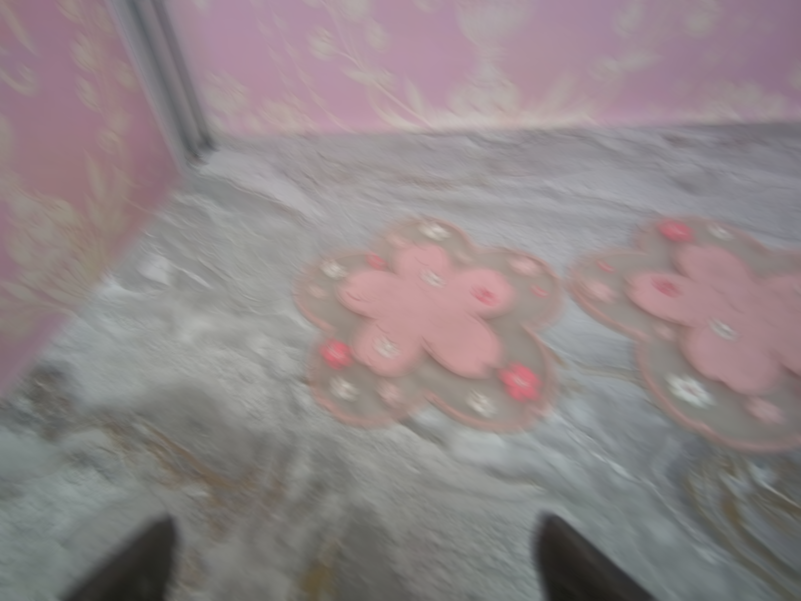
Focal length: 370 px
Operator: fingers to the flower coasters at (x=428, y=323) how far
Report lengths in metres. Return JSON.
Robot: {"value_m": 0.129}
